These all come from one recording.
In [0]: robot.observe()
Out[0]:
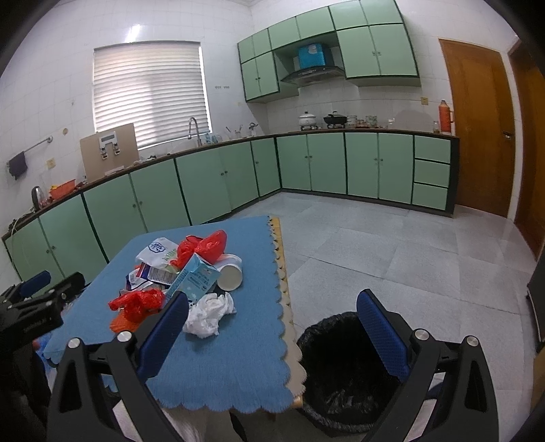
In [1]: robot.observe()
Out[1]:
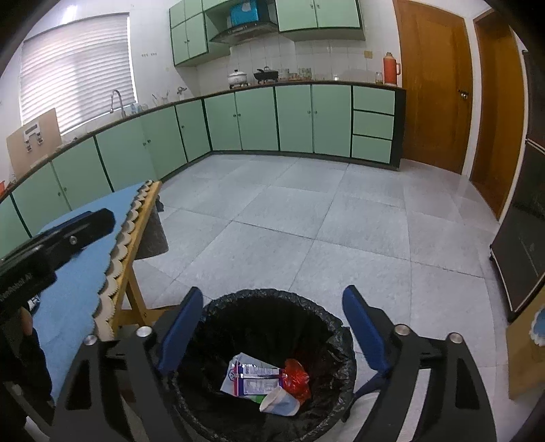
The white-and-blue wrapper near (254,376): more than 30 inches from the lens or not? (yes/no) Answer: No
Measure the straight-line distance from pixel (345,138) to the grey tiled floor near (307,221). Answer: 41.8 inches
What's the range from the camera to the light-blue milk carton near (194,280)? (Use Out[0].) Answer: 12.9 inches
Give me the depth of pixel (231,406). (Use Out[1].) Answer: 14.2 inches
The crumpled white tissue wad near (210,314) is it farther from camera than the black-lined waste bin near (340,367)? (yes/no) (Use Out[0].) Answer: No
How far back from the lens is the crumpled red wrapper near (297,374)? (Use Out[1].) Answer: 16.6 inches
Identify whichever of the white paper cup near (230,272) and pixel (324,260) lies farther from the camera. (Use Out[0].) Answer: Pixel (324,260)
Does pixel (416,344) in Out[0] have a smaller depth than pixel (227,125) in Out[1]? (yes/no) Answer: Yes
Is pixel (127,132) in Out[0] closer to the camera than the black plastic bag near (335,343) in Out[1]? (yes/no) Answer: No
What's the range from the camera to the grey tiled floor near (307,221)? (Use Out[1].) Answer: 44.7 inches
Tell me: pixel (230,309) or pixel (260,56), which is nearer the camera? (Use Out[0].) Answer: Pixel (230,309)
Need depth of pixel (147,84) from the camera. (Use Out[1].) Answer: 67.8 inches
